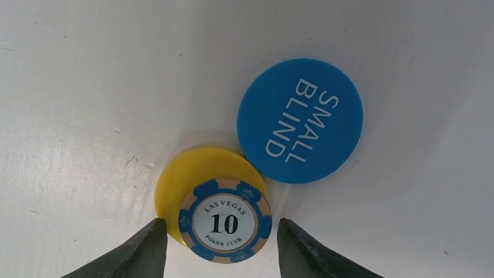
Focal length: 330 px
Tell me whether the jaws would still fall short of the blue disc located at (299, 119) once pushed 1 cm along their axis. Answer yes or no. Yes
Is the blue disc located at (299, 119) located at the right of the gripper, in this picture? Answer yes or no. Yes
The chip located at (224, 216) is how far from the camera (centimetres)? 13.9 cm
Is the robot's tool lined up with the yellow disc located at (206, 163), allowing 5 cm of error? Answer yes or no. Yes
